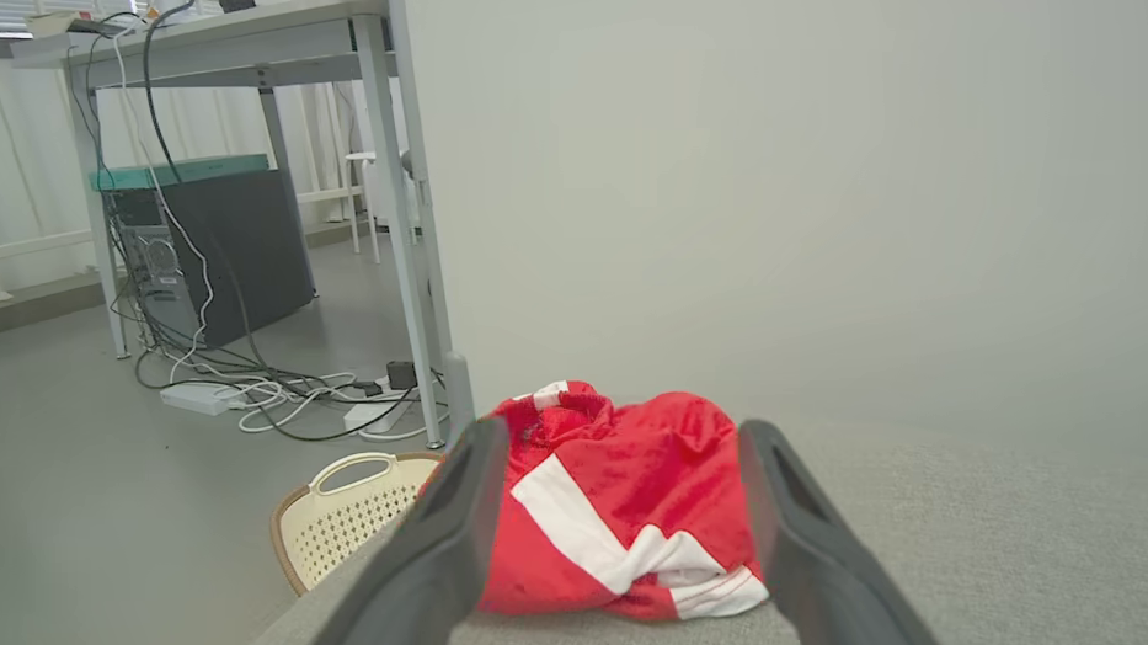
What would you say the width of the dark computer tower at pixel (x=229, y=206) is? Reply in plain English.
Side to side, the width of the dark computer tower at pixel (x=229, y=206) is about 49.8 cm.
